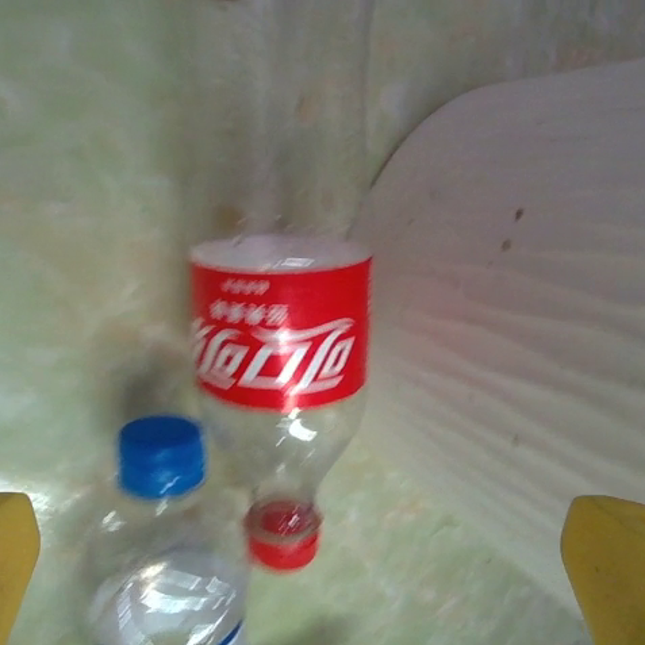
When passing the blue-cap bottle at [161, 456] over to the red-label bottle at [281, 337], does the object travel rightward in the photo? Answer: Yes.
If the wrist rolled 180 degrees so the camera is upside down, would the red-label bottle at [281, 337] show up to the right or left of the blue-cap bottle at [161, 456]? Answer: Left.
